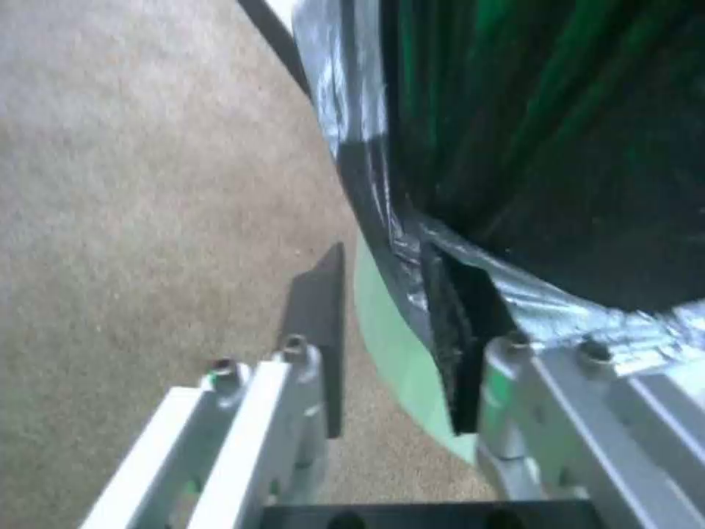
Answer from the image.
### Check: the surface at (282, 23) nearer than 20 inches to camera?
no

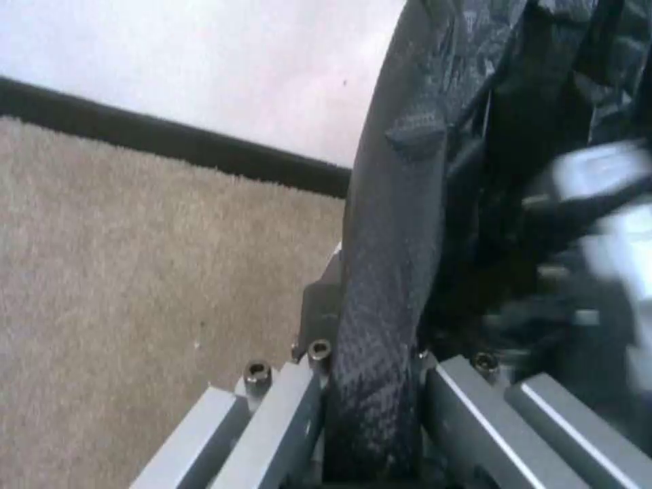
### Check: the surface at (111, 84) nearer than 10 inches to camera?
no

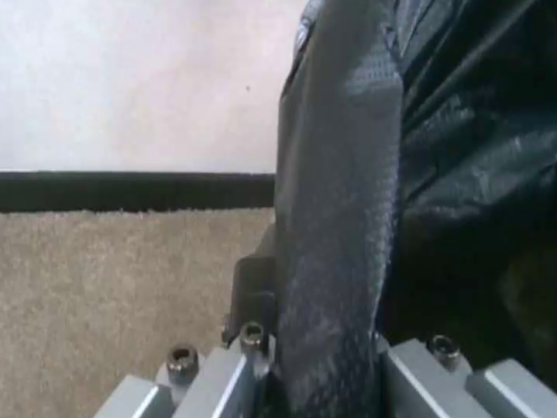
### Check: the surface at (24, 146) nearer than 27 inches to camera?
yes

